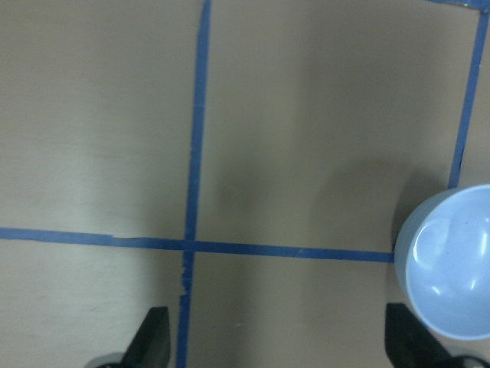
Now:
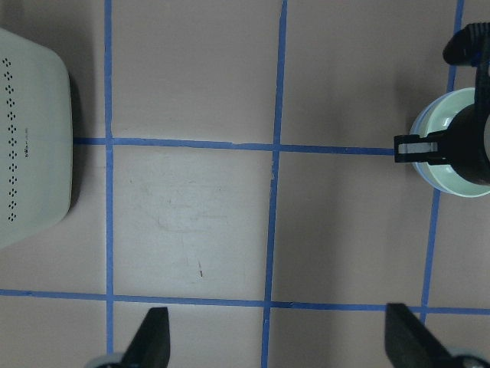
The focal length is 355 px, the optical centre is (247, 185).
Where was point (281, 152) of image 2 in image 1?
[198, 254]
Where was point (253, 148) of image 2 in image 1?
[151, 245]
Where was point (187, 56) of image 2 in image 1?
[33, 83]
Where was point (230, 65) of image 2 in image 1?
[113, 105]
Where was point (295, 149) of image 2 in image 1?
[221, 250]
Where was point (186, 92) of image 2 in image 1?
[30, 146]
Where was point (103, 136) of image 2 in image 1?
out of view
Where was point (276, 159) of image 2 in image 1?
[188, 264]
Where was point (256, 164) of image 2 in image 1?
[154, 271]
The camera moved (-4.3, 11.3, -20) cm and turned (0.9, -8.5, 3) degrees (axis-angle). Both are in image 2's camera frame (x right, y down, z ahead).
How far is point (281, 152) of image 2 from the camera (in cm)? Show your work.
Same point in image 1: (198, 254)
Lens distortion: small
With the camera's turn undone = (198, 254) rotated by (-0.9, 8.5, -3) degrees = (255, 260)
Disparity in y = 260 − 152 = 108 px
Pixels from centre = 260 − 185 = 75 px
Depth = (focal length × move down − pixels from centre × move ahead) / disparity = (355 × 11.3 − 75 × (-20)) / 108 = (4011.5 − (-1500)) / 108 = 5511.5 / 108 = 51.0 cm
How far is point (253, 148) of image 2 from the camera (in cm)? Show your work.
Same point in image 1: (151, 245)
Lens distortion: small
With the camera's turn undone = (151, 245) rotated by (-0.9, 8.5, -3) degrees = (209, 252)
Disparity in y = 252 − 148 = 104 px
Pixels from centre = 252 − 185 = 67 px
Depth = (focal length × move down − pixels from centre × move ahead) / disparity = (355 × 11.3 − 67 × (-20)) / 104 = (4011.5 − (-1340)) / 104 = 5351.5 / 104 = 51.5 cm
